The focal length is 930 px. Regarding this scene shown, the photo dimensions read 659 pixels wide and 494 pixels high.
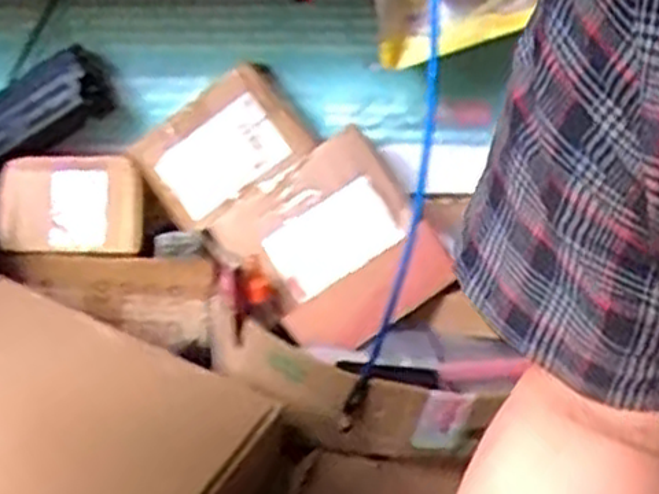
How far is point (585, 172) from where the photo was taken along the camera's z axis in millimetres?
335

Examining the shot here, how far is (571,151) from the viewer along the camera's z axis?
0.34 m

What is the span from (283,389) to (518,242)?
0.53 m

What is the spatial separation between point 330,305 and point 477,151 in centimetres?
25.4

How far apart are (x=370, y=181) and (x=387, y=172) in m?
0.02

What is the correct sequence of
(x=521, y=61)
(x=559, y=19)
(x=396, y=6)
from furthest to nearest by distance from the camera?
(x=396, y=6) → (x=521, y=61) → (x=559, y=19)

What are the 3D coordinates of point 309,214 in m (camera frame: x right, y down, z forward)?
(-0.021, -0.034, 0.965)

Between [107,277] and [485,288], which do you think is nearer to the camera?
[485,288]

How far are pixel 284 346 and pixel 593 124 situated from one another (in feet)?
1.96

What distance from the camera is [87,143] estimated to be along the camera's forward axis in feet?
3.31

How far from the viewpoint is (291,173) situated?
3.167ft

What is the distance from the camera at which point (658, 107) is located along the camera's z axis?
278 mm

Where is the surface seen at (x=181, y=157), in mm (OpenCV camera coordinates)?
(-155, -95, 979)

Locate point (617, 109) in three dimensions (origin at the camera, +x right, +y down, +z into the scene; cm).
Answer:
(9.8, -4.7, 31.3)

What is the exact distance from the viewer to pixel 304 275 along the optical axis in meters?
0.96

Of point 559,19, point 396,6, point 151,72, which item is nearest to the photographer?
point 559,19

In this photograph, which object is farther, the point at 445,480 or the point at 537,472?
the point at 445,480

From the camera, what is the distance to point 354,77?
1.05 meters

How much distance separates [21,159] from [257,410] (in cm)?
35.9

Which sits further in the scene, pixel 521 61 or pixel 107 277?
pixel 107 277

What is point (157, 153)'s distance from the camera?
1.01 m

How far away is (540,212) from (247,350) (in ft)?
1.83

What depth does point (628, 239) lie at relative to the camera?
33.2cm
